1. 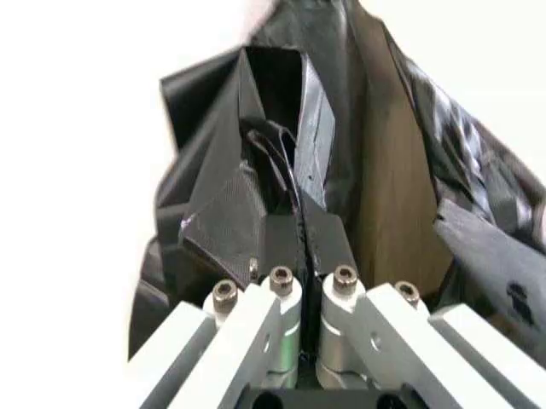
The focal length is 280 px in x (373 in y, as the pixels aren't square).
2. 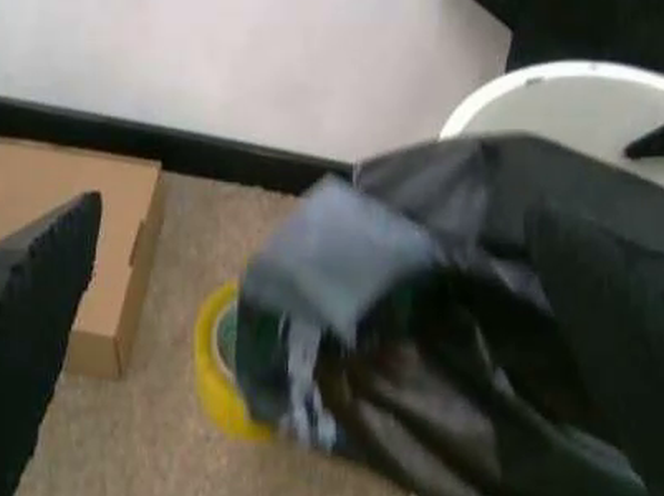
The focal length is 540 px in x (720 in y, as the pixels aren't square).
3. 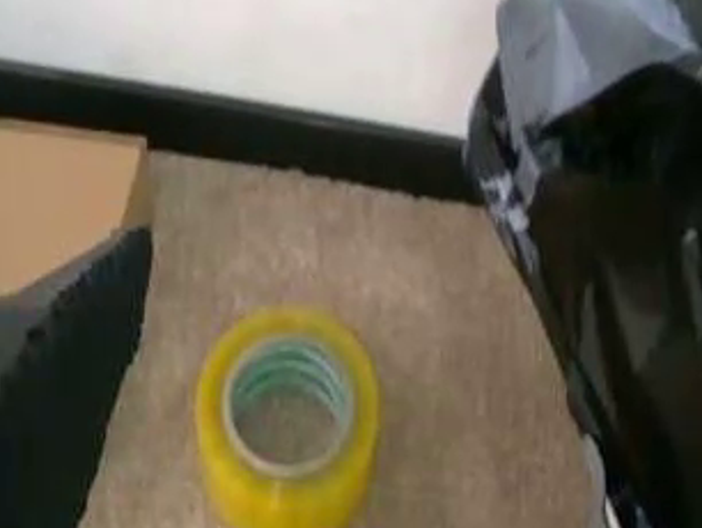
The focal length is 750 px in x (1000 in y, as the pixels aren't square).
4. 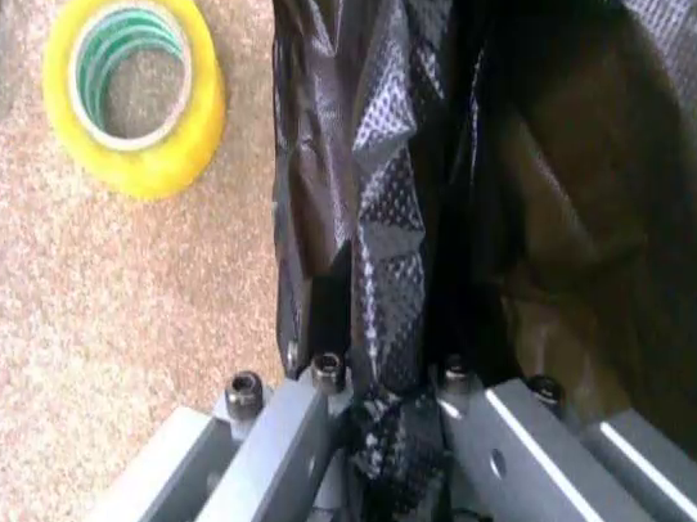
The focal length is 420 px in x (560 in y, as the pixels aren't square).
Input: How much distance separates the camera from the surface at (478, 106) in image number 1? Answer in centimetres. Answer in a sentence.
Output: The depth is 33.3 cm.
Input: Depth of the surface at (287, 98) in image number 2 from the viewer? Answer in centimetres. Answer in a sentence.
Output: I'd say 64.0 cm.
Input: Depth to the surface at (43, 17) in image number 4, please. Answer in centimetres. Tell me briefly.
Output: Around 33.3 cm.
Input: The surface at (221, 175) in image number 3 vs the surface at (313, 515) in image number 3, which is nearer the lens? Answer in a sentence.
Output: The surface at (313, 515) in image number 3 is nearer the lens.
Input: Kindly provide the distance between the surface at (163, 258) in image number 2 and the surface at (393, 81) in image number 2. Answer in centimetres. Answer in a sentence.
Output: It comes to 31.0 cm.
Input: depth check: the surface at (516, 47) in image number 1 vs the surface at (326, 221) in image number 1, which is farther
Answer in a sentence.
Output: The surface at (516, 47) in image number 1, it's more distant.
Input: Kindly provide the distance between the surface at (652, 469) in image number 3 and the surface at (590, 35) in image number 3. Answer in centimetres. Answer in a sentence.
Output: My estimate is 12.3 cm.
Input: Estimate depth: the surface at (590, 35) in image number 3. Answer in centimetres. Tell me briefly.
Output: Depth: 28.1 cm.
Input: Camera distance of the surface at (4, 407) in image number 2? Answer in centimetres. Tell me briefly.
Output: Approximately 8.2 cm.
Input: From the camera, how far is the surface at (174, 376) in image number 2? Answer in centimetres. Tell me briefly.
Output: 54.5 cm.
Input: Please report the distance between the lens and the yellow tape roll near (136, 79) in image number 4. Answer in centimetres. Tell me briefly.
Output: About 33.4 cm from the camera.
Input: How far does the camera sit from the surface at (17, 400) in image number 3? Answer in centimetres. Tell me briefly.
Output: Roughly 8.9 cm.
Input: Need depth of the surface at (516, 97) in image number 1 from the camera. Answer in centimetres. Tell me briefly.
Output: Close to 36.7 cm.
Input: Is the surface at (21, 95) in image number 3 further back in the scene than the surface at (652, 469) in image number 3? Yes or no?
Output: Yes
